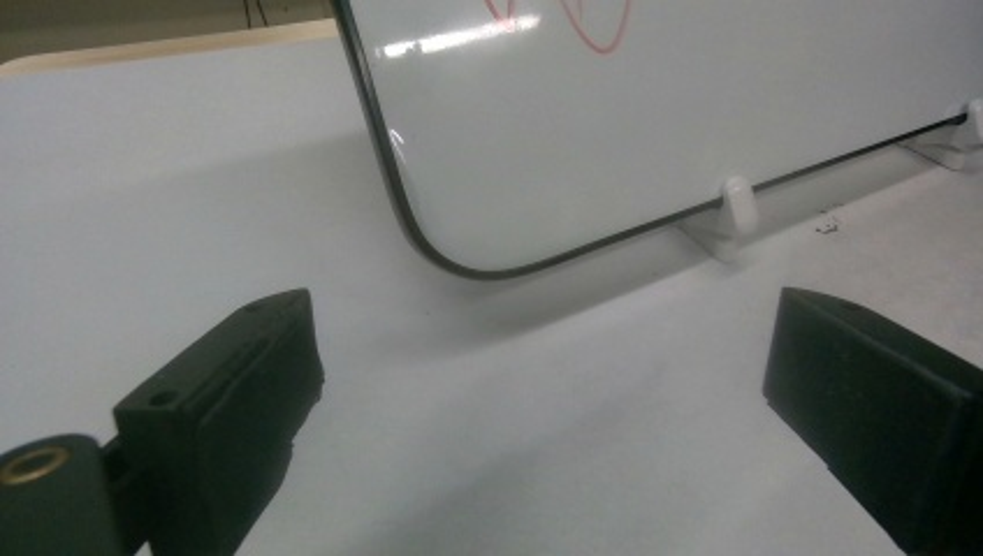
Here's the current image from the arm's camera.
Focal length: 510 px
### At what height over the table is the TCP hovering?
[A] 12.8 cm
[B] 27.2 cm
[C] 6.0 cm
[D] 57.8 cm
[C] 6.0 cm

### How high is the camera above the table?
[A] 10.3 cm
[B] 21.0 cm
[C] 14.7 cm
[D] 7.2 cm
[C] 14.7 cm

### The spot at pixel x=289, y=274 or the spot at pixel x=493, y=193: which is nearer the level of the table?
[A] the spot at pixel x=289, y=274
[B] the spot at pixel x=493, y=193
[A] the spot at pixel x=289, y=274

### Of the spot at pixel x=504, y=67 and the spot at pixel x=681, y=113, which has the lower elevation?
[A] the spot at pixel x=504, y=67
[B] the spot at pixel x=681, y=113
[B] the spot at pixel x=681, y=113

